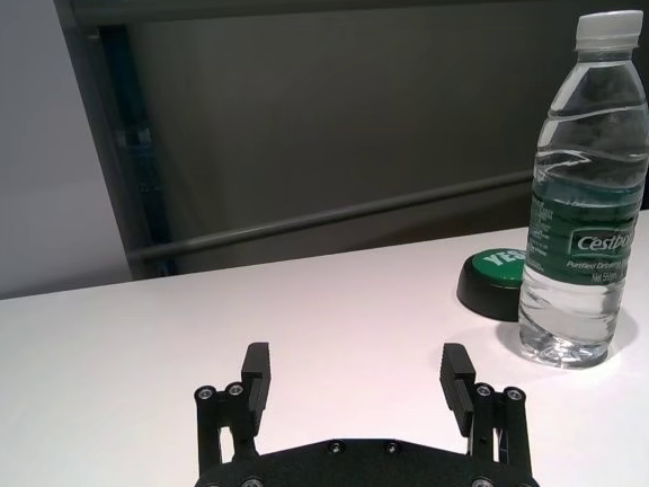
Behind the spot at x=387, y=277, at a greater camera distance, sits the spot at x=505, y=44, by 50.4 cm.
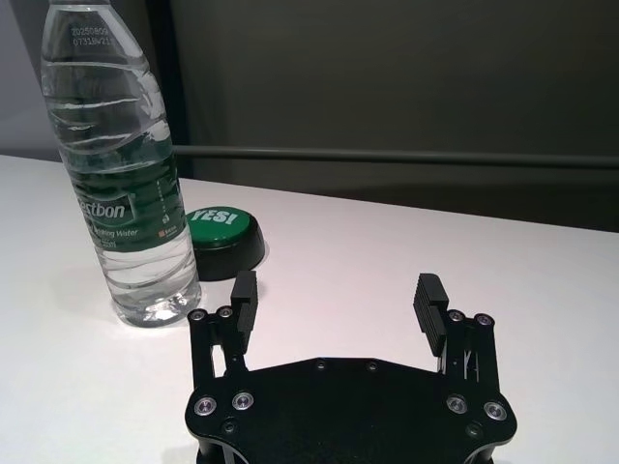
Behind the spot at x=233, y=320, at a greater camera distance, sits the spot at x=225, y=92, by 74.5 cm.
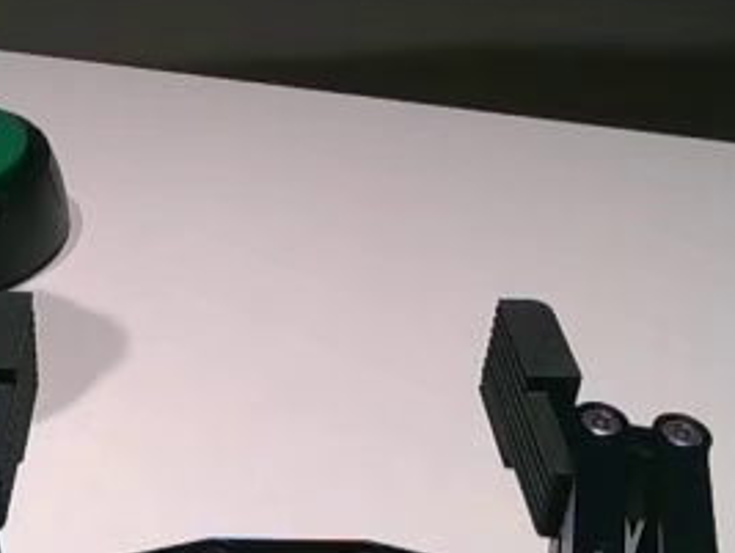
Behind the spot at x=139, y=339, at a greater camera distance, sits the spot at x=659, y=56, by 66.7 cm.
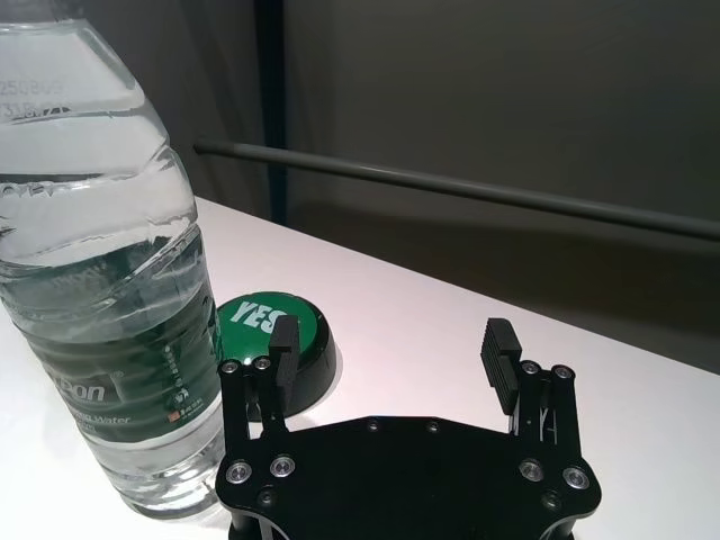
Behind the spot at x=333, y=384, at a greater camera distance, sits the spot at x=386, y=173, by 40.8 cm.
